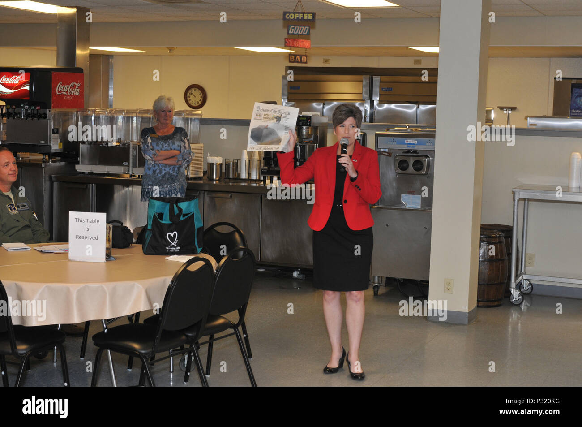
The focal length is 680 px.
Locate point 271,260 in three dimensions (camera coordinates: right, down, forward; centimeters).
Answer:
(-20, 50, 716)

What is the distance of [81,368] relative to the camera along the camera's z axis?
173 inches

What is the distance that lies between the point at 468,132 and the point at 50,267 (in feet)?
11.2

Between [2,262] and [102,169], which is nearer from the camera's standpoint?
[2,262]

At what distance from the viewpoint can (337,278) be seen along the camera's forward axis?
166 inches

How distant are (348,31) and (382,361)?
591 cm

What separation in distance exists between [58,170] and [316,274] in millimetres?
4642

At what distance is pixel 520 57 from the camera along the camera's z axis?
9992mm

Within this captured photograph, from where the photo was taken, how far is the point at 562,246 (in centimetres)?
682

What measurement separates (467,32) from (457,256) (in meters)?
1.82

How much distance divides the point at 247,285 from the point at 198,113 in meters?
4.58

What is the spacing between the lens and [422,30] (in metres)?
8.95

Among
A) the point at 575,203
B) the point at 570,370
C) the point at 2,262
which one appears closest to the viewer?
the point at 2,262

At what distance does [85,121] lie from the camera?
26.8 feet

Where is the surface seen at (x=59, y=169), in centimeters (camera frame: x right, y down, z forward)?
(-268, -51, 789)

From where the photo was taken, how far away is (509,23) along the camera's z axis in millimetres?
8594

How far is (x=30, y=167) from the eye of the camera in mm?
7781

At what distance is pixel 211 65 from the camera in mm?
12180

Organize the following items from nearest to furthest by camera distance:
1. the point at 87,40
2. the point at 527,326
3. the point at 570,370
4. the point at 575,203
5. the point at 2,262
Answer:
the point at 2,262, the point at 570,370, the point at 527,326, the point at 575,203, the point at 87,40

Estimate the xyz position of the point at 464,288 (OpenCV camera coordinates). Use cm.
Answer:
(145, 63, 567)

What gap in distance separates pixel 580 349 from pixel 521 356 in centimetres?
55

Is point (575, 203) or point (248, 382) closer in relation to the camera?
point (248, 382)
